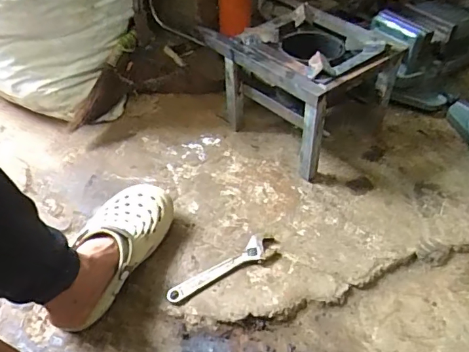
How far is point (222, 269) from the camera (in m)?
0.73
